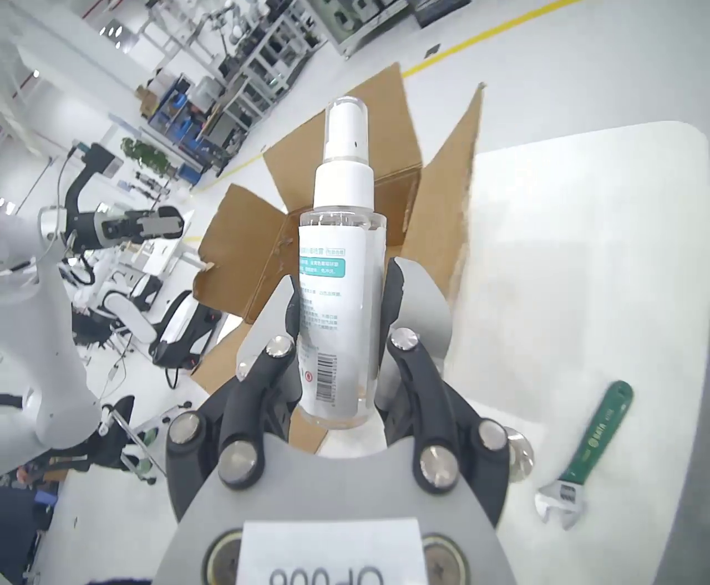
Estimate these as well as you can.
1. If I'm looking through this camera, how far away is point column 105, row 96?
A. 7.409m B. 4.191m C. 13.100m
B
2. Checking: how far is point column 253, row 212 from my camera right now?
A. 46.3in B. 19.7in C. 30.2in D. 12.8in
B
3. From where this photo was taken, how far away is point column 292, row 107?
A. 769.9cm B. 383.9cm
B
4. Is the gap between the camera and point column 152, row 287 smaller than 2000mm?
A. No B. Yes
A
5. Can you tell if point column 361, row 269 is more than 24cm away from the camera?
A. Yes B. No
B
